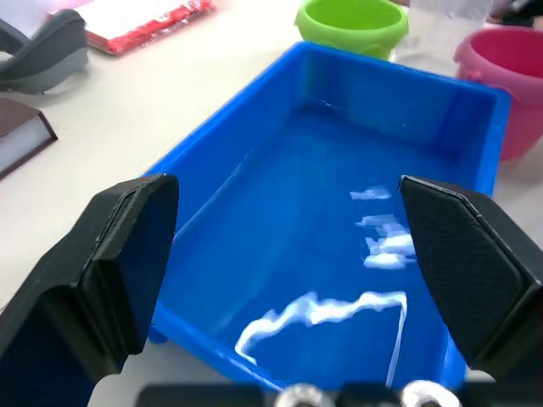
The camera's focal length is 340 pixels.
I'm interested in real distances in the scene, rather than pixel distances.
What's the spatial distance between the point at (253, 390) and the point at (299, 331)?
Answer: Approx. 169 mm.
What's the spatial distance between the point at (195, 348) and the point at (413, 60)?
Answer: Approx. 431 mm.
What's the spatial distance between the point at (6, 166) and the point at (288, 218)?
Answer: Approx. 288 mm.
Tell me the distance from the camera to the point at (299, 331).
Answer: Approx. 206 mm.
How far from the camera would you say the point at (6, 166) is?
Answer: Approx. 324 mm.
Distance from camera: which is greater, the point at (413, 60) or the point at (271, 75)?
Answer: The point at (413, 60).
